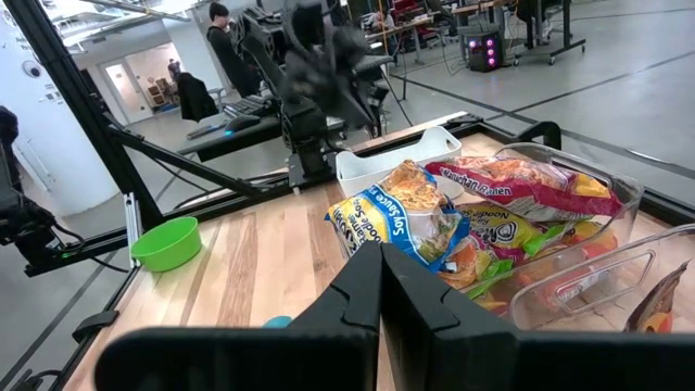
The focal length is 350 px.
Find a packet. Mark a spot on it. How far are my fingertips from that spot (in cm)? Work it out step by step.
Where the fingertips would meet: at (382, 258), depth ≈ 10.9 cm
Packet: at (546, 193), depth ≈ 28.0 cm
Forward = object depth − fingertip depth = 28.0 − 10.9 = 17.1 cm
Right of the fingertips ≈ 14.8 cm
Down from the fingertips ≈ -2.2 cm
Distance = √(forward² + right² + down²) = √(17.1² + 14.8² + (-2.2)²) = 22.7 cm
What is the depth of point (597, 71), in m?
3.60
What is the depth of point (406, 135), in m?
0.84
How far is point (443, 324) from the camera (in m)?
0.06
